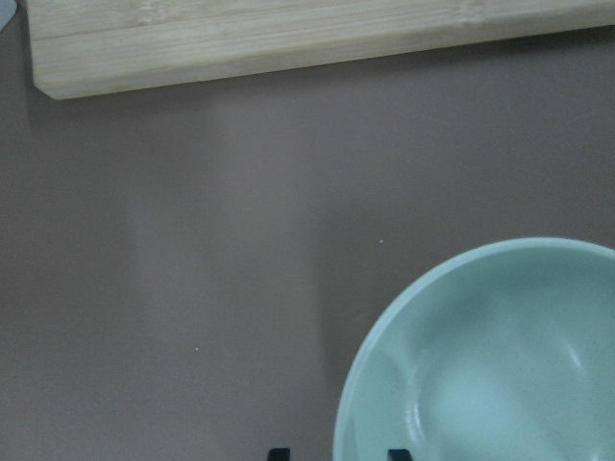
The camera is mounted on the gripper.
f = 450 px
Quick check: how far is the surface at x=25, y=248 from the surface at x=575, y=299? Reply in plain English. Just about 22 centimeters.
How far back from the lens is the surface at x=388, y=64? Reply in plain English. It's about 20 centimeters away.
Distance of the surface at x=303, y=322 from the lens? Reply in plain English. 19 centimeters from the camera.
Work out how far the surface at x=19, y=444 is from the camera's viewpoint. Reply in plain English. The camera is 18 centimeters from the surface at x=19, y=444.
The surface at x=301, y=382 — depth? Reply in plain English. Around 19 centimeters.
